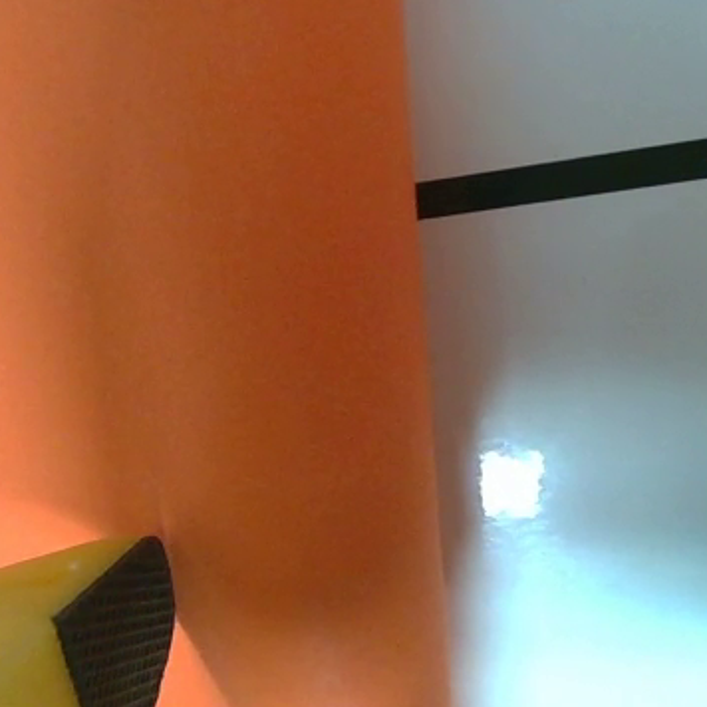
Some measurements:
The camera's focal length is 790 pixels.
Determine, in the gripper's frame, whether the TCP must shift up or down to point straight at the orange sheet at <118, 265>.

It's up in the gripper's frame.

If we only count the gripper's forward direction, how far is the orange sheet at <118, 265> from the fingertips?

It's 1.1 centimeters.

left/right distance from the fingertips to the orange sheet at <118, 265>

Close to 3.9 centimeters to the left.

